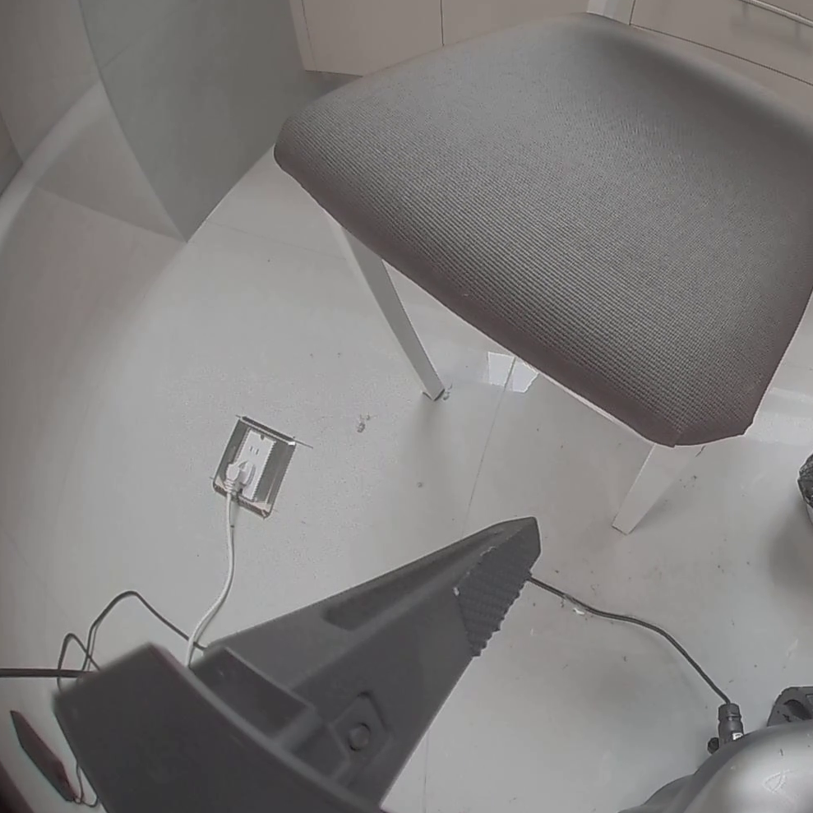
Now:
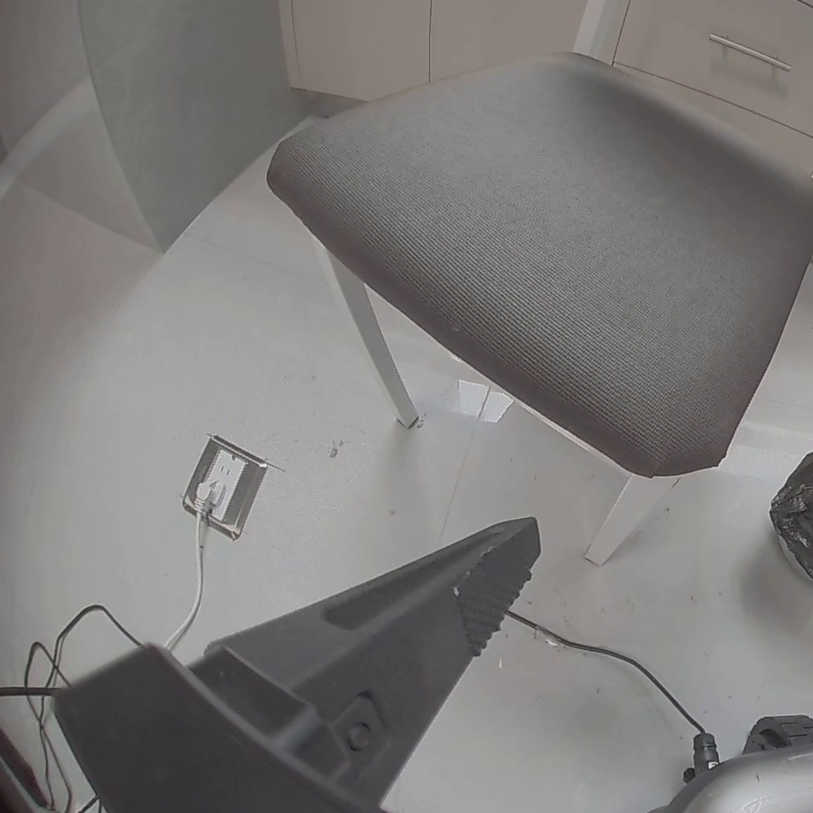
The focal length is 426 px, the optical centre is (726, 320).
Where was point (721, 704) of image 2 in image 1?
[747, 674]
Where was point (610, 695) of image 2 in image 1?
[636, 664]
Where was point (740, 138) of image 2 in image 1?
[763, 93]
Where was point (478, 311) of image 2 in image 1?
[488, 274]
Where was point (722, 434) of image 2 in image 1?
[747, 401]
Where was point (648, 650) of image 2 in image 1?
[674, 618]
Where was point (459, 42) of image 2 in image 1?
[472, 12]
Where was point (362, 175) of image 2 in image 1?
[368, 143]
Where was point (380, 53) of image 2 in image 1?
[392, 29]
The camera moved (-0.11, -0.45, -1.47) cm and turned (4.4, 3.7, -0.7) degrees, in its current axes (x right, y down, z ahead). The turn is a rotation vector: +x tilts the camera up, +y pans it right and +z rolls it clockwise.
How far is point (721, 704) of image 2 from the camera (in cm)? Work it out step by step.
In image 1: (747, 674)
Lens distortion: too large to triangulate
Depth ≈ 45.2 cm
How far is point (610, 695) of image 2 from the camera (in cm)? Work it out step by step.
In image 1: (636, 664)
Lens distortion: too large to triangulate
Depth ≈ 41.6 cm
